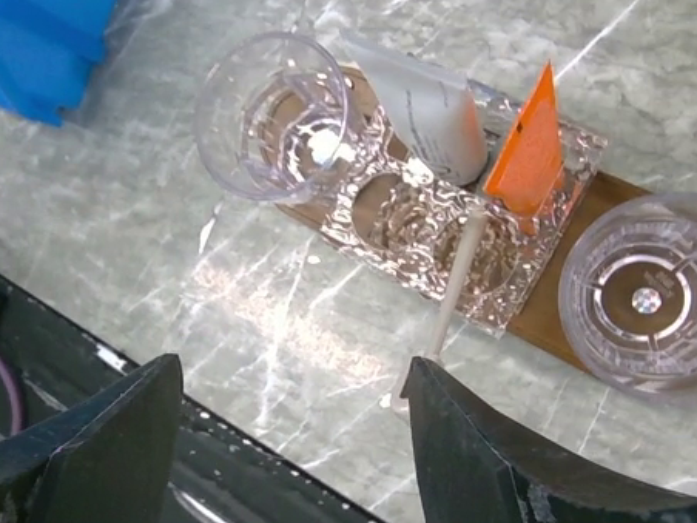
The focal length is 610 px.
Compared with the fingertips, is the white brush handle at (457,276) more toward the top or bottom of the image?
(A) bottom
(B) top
B

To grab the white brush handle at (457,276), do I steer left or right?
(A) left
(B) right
B

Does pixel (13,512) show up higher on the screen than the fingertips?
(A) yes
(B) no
B

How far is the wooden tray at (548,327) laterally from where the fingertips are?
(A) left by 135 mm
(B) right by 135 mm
B

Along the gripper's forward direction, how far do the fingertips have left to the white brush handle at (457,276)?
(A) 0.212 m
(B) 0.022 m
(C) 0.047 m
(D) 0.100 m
D

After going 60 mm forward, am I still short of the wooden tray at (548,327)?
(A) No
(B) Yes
B

